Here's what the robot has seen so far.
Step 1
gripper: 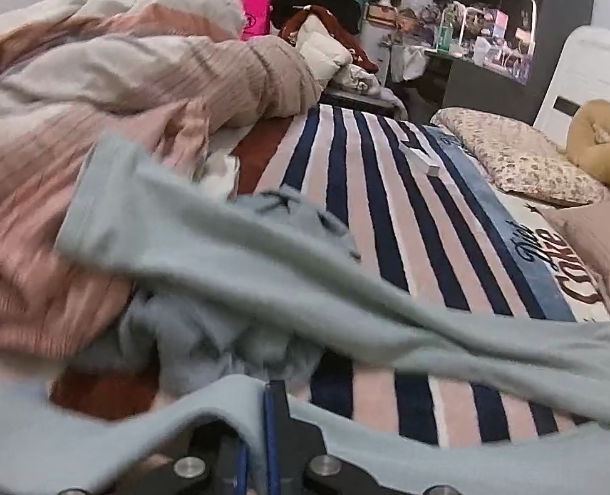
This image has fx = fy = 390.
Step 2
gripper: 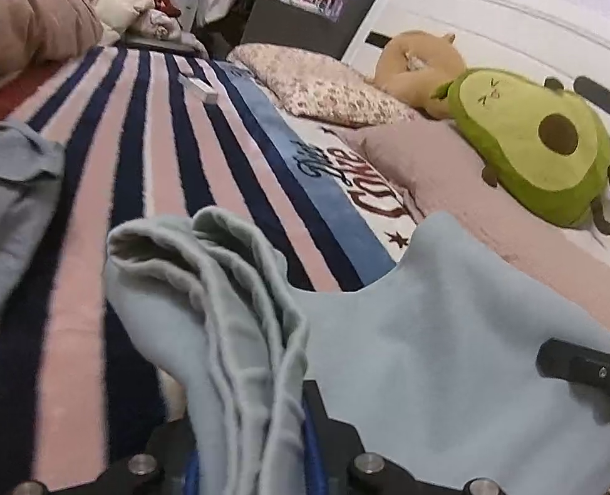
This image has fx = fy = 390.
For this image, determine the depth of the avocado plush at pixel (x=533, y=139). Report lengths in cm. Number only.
58.9
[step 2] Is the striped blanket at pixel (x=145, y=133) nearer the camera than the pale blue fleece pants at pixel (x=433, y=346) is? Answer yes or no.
No
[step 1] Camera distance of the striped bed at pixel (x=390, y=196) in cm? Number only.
63.2
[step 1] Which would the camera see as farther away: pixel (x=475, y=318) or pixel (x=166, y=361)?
pixel (x=475, y=318)
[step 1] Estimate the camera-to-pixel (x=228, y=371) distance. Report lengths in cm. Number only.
23.3
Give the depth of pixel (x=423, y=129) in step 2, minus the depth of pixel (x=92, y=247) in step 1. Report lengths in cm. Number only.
48.9
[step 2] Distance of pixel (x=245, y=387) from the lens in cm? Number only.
9.5
